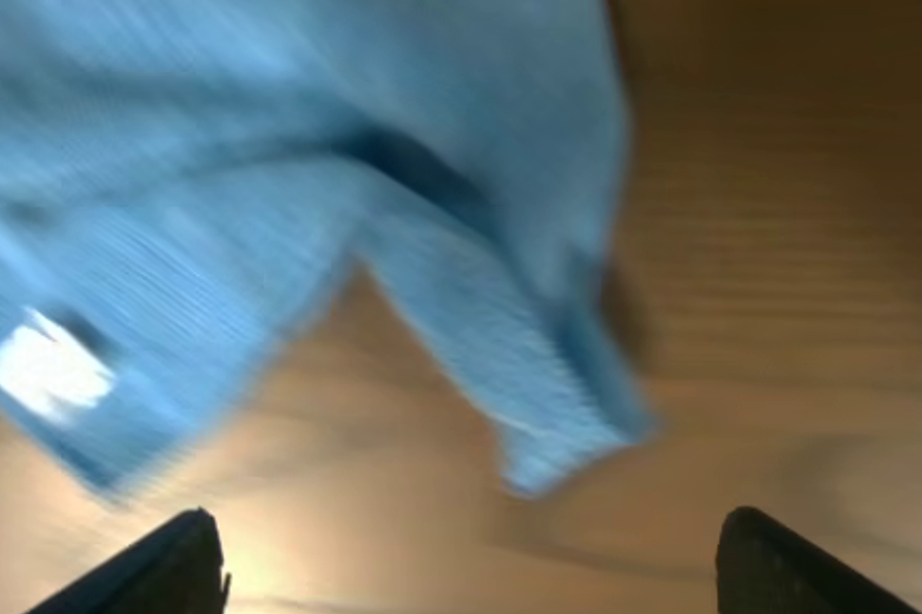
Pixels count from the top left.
<question>What's the small white tag's width, in cm? A rough figure will do.</question>
<answer>3</answer>
<question>What depth would a depth sensor at the camera report for the small white tag, in cm? A rough figure will do.</question>
<answer>20</answer>
<question>Checking: how far is the cloth from my camera right now, in cm? A rough figure will do.</question>
<answer>17</answer>
